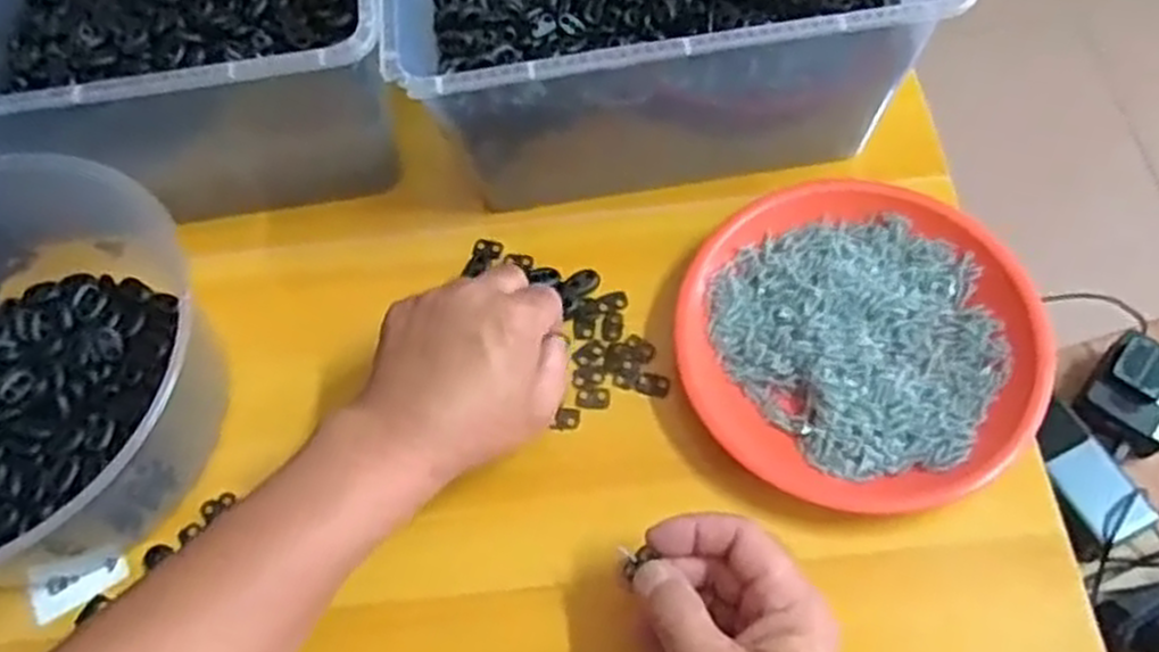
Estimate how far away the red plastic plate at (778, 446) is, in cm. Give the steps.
Edge pixels: (673, 347), (1054, 347)
Actual size ≈ 21.1 cm
Apparent size = 1054 - 673 = 381 px
Focal length ≈ 890 px
Distance = focal length × actual size / apparent size = 890 × 21.1 / 381 = 49.3 cm
